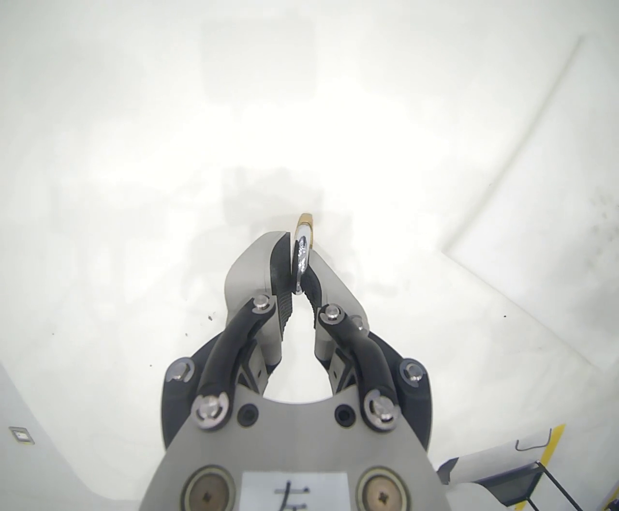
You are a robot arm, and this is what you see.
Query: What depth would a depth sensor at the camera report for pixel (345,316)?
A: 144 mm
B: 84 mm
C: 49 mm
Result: B
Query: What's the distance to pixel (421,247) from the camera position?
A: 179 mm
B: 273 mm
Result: A
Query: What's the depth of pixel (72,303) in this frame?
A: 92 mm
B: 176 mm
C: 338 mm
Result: B
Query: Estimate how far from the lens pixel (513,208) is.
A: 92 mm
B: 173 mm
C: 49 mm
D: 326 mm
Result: B
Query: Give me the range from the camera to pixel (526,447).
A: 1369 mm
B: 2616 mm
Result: A
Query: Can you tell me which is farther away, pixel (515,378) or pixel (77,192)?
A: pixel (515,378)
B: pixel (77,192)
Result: A
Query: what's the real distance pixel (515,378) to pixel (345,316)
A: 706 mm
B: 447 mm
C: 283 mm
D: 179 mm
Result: C
